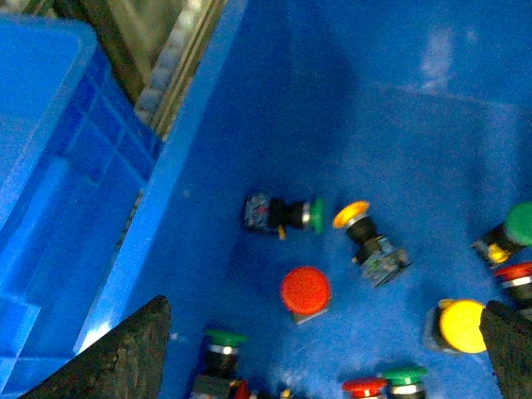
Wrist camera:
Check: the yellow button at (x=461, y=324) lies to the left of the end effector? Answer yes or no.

no

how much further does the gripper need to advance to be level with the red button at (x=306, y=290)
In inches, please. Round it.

about 6 inches

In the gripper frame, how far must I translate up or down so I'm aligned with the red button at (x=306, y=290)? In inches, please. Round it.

5 inches down

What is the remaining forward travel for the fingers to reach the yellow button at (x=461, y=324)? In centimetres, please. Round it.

about 13 centimetres

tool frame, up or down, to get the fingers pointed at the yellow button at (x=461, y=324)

down

